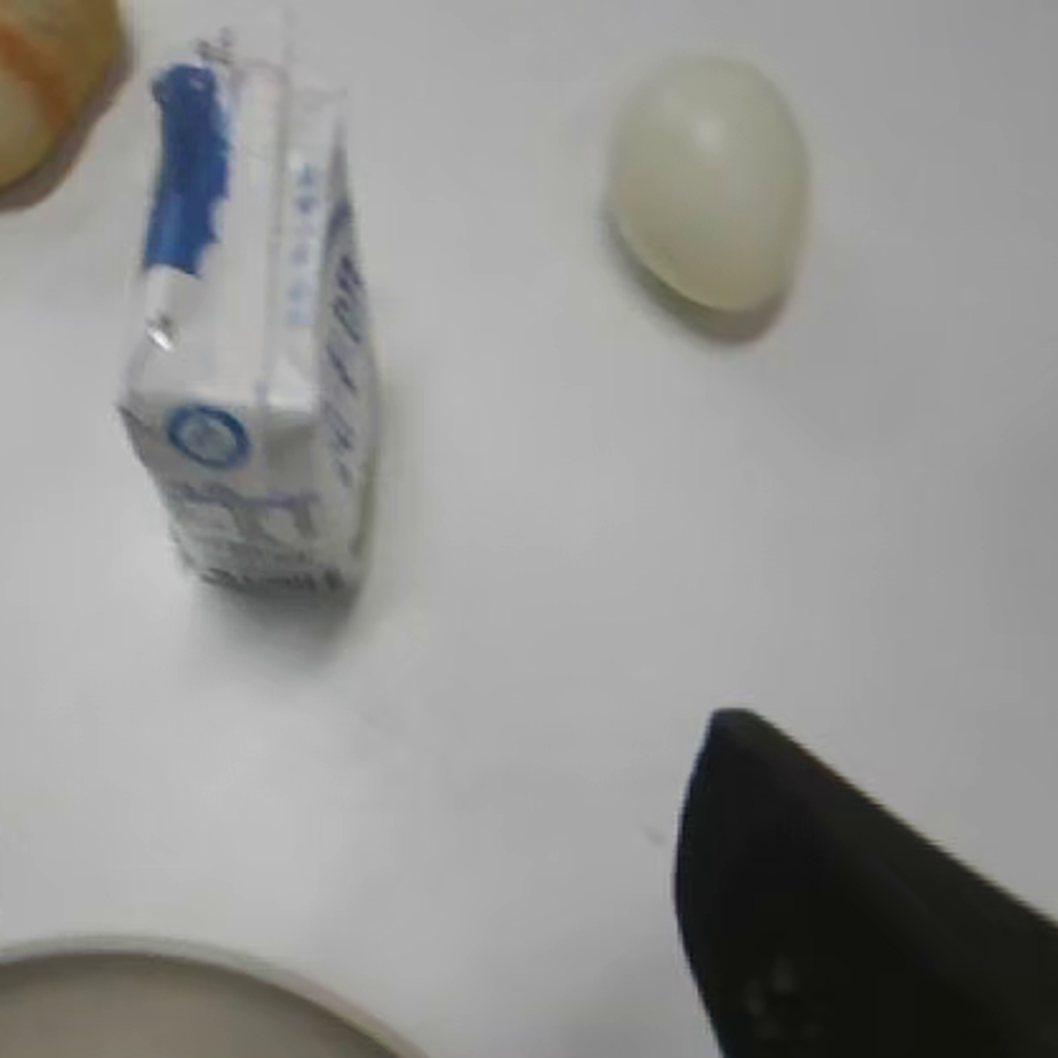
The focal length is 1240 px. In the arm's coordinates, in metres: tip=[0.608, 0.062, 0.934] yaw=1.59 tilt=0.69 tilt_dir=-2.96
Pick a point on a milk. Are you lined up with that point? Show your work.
Milk: at (249, 399)
Where the gripper would land if lowered vertically: (418, 859)
Error right in the image ≈ -0.022 m
Error up in the image ≈ 0.070 m
Image right, in the arm's axes = (cos(yaw), sin(yaw)) = (cos(1.59), sin(1.59)) = (-0.019, 1.000)
Image up, in the arm's axes = (-sin(yaw), cos(yaw)) = (-1.000, -0.019)
Move = error right * image right + error up * image up = -0.022 * (-0.019, 1.000) + 0.070 * (-1.000, -0.019) = (-0.070, -0.023) m
New position = tip + move = (0.608, 0.062) + (-0.070, -0.023) = (0.538, 0.039) m
Length of the move = sqrt((-0.070)^2 + (-0.023)^2) = 0.074 m
Lined up (within 0.02 m)? 0.074 >= 0.02, so no
